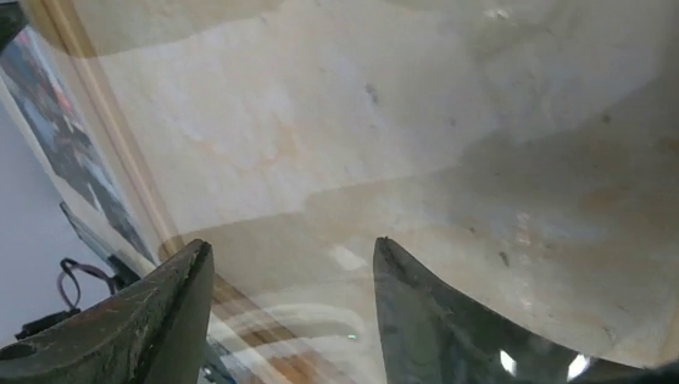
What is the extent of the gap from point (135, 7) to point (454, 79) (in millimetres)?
161

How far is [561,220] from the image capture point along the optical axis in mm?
123

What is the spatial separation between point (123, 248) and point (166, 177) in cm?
31.5

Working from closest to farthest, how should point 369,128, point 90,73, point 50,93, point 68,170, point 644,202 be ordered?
point 644,202 → point 369,128 → point 90,73 → point 50,93 → point 68,170

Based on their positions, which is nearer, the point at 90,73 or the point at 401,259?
the point at 401,259

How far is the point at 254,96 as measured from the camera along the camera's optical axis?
19.1cm

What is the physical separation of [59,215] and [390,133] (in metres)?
0.854

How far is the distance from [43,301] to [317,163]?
2.839 ft

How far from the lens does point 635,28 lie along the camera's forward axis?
0.089 metres

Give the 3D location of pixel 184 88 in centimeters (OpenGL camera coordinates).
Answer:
(-6.9, 4.6, -23.0)

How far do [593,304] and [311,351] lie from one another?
0.664ft

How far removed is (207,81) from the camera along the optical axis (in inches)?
8.29

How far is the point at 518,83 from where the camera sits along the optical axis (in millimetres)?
110

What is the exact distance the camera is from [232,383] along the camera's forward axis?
552 mm

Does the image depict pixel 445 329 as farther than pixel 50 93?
No

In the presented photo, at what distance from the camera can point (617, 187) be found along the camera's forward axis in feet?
0.354

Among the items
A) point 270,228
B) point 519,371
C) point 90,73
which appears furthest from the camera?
point 90,73

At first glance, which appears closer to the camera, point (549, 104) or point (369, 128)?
point (549, 104)

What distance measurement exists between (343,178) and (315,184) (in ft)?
0.060

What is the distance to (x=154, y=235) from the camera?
0.396 m

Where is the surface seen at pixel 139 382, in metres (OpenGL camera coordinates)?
(-0.032, -0.030, -0.083)

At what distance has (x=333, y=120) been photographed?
164mm

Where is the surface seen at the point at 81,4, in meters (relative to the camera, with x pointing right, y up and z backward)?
(-0.138, 0.100, -0.268)
